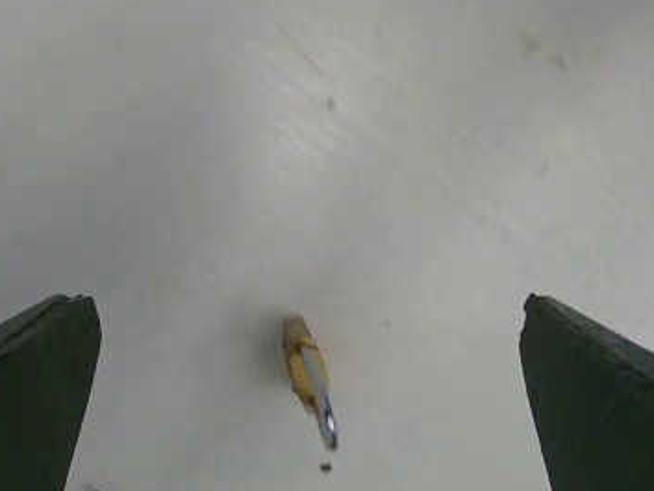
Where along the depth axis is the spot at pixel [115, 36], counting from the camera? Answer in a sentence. The range from the camera to the spot at pixel [115, 36] is 26 centimetres.
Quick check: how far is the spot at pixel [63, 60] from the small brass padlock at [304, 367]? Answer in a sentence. Going straight from the spot at pixel [63, 60] to the small brass padlock at [304, 367] covers 14 centimetres.
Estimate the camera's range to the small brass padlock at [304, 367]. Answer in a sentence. The small brass padlock at [304, 367] appears at a camera distance of 27 centimetres.
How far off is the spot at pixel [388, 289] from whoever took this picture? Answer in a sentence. Relative to the camera, the spot at pixel [388, 289] sits at a depth of 29 centimetres.
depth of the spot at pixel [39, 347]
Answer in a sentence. The picture puts the spot at pixel [39, 347] at a depth of 12 centimetres.
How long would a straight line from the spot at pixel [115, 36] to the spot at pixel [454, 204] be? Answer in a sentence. distance from the spot at pixel [115, 36] to the spot at pixel [454, 204] is roughly 14 centimetres
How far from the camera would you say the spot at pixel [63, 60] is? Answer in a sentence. From where the picture was taken, the spot at pixel [63, 60] is about 26 centimetres away.
